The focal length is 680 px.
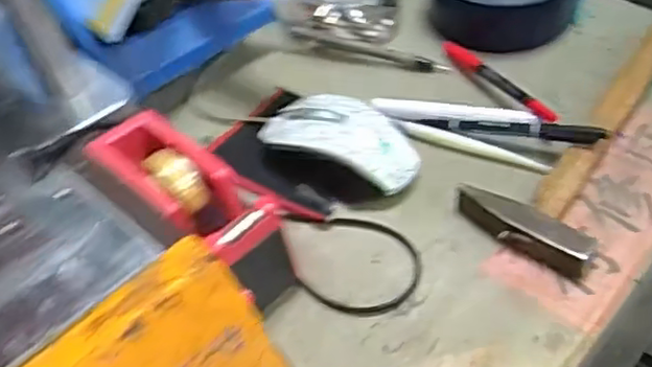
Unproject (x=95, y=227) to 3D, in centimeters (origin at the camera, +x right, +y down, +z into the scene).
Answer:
(-11.7, 2.2, 37.3)

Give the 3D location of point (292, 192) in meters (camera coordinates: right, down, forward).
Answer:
(-0.023, 0.006, 0.484)

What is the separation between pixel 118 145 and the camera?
426mm

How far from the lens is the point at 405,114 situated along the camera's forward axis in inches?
20.20

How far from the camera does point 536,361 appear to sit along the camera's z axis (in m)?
0.379

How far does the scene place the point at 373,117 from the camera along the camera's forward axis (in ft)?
1.561

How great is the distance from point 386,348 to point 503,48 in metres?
0.302

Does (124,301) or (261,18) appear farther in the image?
(261,18)

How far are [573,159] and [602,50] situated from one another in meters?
0.156

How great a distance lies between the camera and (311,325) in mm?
414

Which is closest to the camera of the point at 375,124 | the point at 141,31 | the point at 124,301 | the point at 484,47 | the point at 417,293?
the point at 124,301

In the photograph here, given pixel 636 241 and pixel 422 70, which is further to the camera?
pixel 422 70

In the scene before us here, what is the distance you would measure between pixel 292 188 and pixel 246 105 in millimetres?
110

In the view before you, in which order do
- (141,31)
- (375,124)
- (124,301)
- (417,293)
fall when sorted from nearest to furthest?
1. (124,301)
2. (417,293)
3. (375,124)
4. (141,31)

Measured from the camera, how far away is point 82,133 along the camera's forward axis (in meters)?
0.429

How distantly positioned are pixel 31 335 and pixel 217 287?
0.272 feet

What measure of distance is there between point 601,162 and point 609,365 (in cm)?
15.8

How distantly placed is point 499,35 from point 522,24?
0.070ft

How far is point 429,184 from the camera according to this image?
0.471m

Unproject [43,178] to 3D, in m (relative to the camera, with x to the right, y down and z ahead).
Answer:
(-0.155, -0.003, 0.403)

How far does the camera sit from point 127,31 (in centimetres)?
50.0

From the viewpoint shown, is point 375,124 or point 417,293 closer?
point 417,293

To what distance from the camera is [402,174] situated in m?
0.462
